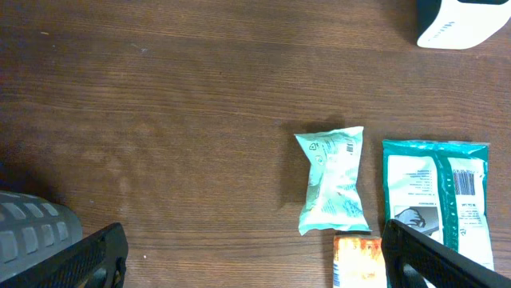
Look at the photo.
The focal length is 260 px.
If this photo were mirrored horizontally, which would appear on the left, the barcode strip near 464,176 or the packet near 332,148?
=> The barcode strip.
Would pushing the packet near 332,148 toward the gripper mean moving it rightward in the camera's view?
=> No.
